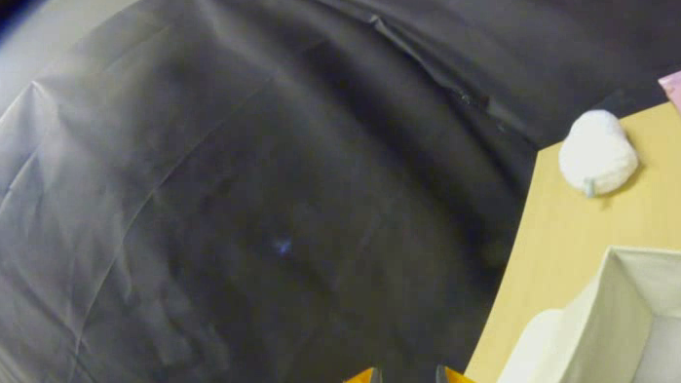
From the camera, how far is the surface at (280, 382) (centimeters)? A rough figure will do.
Roughly 45 cm
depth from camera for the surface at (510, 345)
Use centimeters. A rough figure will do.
Roughly 39 cm
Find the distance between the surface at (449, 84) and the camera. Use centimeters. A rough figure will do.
Roughly 77 cm
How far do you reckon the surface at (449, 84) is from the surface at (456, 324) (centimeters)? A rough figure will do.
Roughly 68 cm
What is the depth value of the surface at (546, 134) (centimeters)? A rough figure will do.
Roughly 73 cm
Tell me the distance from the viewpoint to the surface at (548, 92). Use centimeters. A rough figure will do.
Roughly 63 cm
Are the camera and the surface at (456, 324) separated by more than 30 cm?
Yes
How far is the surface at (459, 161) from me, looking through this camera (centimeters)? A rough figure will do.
Roughly 73 cm
